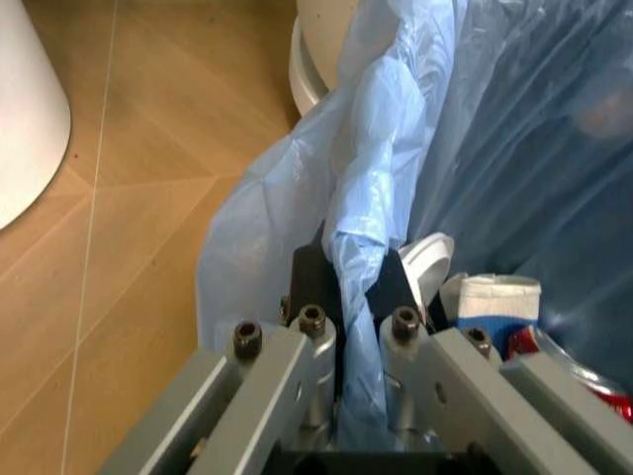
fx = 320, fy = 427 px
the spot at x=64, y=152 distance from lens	20.7 inches
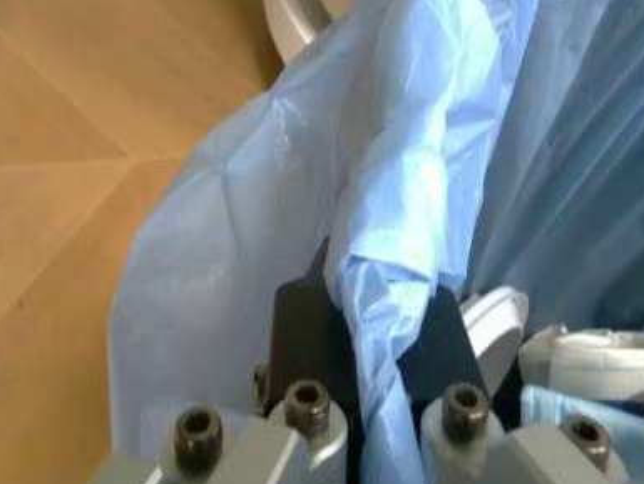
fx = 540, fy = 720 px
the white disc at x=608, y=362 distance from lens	8.7 inches
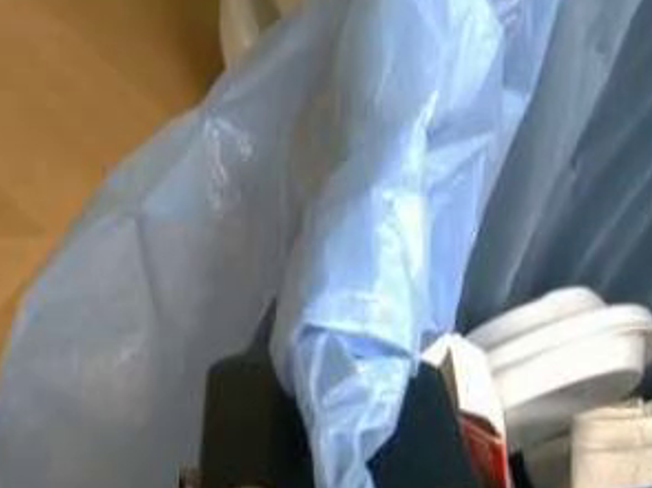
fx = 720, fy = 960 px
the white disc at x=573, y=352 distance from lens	8.5 inches
